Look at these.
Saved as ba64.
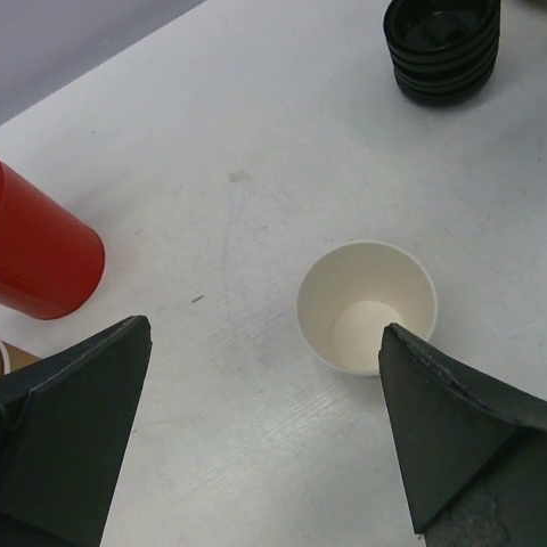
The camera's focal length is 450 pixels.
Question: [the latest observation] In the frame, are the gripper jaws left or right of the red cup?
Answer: right

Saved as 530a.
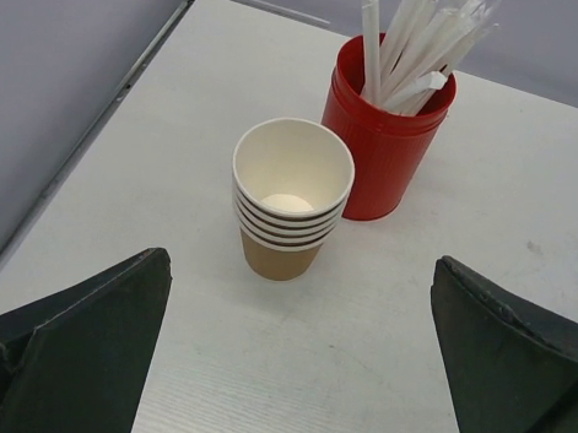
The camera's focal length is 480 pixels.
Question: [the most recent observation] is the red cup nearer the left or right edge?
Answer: right

